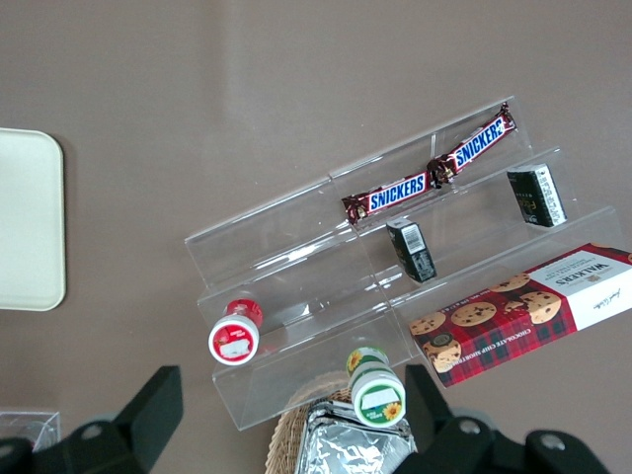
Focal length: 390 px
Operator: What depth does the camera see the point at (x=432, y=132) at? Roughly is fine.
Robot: It's about 23 inches away.
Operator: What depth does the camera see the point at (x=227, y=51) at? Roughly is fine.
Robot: It's about 22 inches away.
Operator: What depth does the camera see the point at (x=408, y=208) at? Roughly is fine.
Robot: It's about 23 inches away.
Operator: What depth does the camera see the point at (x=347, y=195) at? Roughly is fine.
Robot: It's about 23 inches away.
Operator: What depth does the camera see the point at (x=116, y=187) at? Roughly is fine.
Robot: It's about 22 inches away.
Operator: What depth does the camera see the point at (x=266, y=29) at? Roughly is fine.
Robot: It's about 22 inches away.
